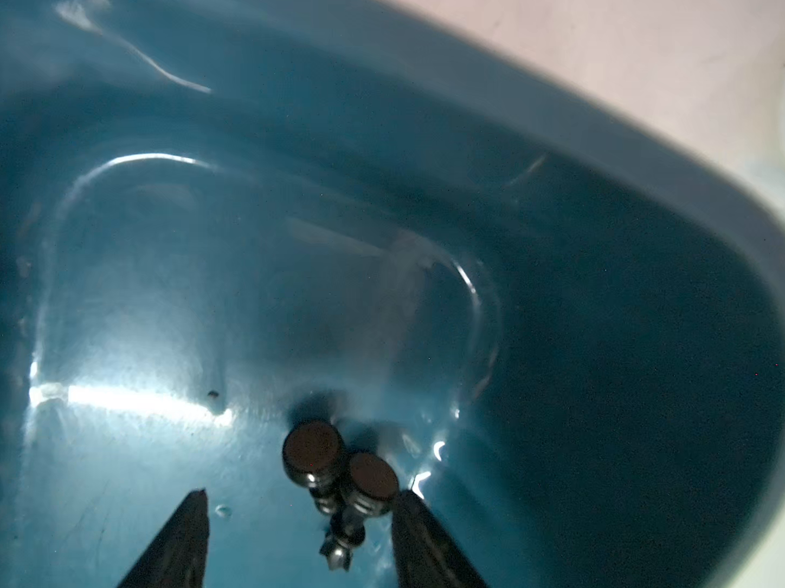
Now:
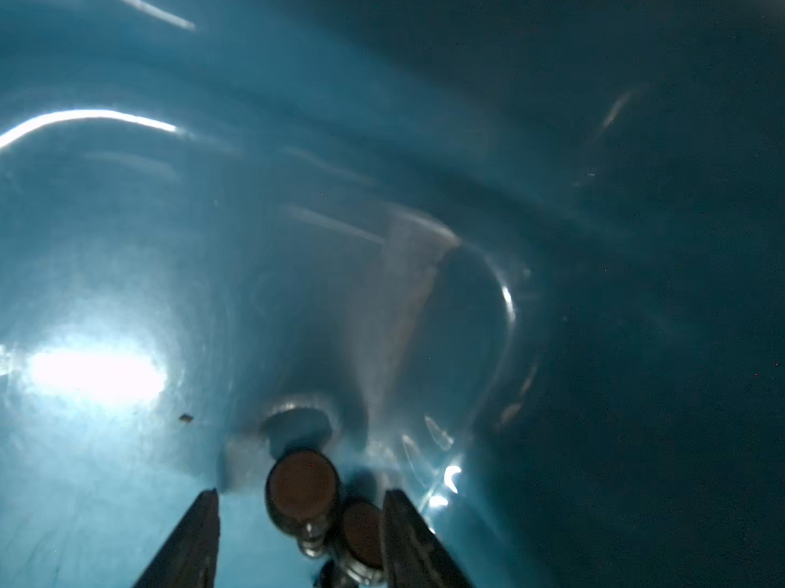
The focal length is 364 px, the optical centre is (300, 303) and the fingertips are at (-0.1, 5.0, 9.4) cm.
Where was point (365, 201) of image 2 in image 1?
[353, 216]
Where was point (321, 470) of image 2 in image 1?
[327, 436]
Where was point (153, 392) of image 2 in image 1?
[187, 373]
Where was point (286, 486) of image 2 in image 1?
[298, 444]
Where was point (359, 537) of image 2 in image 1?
[364, 478]
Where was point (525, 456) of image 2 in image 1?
[495, 420]
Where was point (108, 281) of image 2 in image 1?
[157, 279]
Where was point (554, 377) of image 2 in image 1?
[514, 355]
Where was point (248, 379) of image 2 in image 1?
[264, 360]
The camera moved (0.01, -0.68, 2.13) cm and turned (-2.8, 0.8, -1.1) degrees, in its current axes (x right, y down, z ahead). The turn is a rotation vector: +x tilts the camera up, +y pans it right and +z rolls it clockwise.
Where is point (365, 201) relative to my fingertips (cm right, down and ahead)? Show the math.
Same point in image 1: (353, 216)
Lens distortion: small
Corrected for the turn = (353, 216) rotated by (2.8, -0.8, 1.1) degrees = (350, 198)
Shift in x = 350 - 365 = -15 px
Pixels from centre = 350 - 300 = 50 px
Depth = (focal length * move right - pixels from centre * move ahead) / shift = (364 * 0.01 - 50 * 2.13) / (-15) = (3.64 - 106.5) / (-15) = -102.86 / (-15) = 6.9 cm
Right of the camera = (x - centre x) * depth / focal length = (365 - 300) * 6.9 / 364 = 1.2 cm
Down from the camera = (y - centre y) * depth / focal length = (201 - 303) * 6.9 / 364 = -1.9 cm
Offset = (right, down, depth) - fingertips = (1.2, -1.9, 6.9) - (-0.1, 5.0, 9.4) = (1.3, -6.9, -2.5) cm
Between the fingers? no
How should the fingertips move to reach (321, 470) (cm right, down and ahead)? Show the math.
Same point in image 1: (327, 436)
Lens distortion: small
Corrected for the turn = (327, 436) rotated by (2.8, -0.8, 1.1) degrees = (319, 417)
Shift in y = 417 - 470 = -53 px
Pixels from centre = 417 - 303 = 114 px
Depth = (focal length * move down - pixels from centre * move ahead) / shift = (364 * (-0.68) - 114 * 2.13) / (-53) = (-247.52 - 242.82) / (-53) = -490.34 / (-53) = 9.3 cm
Right of the camera ~ 0.5 cm
Down from the camera ~ 4.0 cm
Offset = (right, down, depth) - fingertips = (0.5, 4.0, 9.3) - (-0.1, 5.0, 9.4) = (0.6, -1.0, -0.1) cm
Between the fingers? maybe
